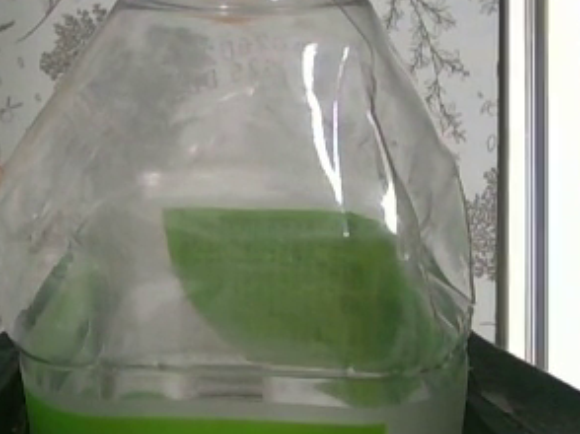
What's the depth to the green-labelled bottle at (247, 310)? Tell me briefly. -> The green-labelled bottle at (247, 310) has a depth from the camera of 3.2 in.
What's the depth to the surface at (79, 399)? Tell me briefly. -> The surface at (79, 399) has a depth from the camera of 3.2 in.
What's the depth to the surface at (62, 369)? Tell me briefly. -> The surface at (62, 369) has a depth from the camera of 3.3 in.
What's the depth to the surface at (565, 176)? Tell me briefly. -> The surface at (565, 176) has a depth from the camera of 15.0 in.
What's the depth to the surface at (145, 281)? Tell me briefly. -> The surface at (145, 281) has a depth from the camera of 3.2 in.
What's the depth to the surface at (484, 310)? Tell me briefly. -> The surface at (484, 310) has a depth from the camera of 14.9 in.
